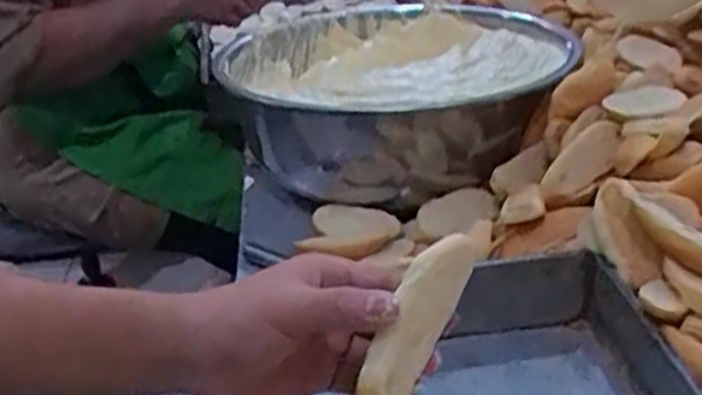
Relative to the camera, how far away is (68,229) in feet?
3.665

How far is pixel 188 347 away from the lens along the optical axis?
421 mm

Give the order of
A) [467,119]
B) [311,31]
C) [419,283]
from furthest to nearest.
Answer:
1. [311,31]
2. [467,119]
3. [419,283]

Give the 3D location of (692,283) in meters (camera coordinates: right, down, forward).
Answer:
(0.220, 0.055, 0.533)

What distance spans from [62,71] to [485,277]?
688mm

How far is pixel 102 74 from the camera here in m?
1.091

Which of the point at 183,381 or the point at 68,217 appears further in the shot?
the point at 68,217

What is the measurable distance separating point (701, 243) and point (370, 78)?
0.339m

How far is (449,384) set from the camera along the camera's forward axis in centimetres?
57.3

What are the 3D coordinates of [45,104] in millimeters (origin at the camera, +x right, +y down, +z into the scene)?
(-399, -122, 1090)

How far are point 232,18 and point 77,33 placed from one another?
209 millimetres

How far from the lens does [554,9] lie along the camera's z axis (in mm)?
1249

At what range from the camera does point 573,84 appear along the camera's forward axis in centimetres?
79.1

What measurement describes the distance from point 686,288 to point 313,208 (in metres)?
0.383

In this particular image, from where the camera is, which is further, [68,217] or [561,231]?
[68,217]

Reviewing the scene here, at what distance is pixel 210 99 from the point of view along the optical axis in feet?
3.633

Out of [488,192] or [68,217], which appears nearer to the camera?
[488,192]

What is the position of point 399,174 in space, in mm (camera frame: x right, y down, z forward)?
(45, -22, 780)

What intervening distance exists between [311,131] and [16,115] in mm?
493

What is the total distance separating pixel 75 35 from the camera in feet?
3.541

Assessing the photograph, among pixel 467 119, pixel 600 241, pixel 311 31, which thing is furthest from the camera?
pixel 311 31

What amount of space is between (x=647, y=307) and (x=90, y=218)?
0.796 meters

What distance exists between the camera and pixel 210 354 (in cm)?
41.8
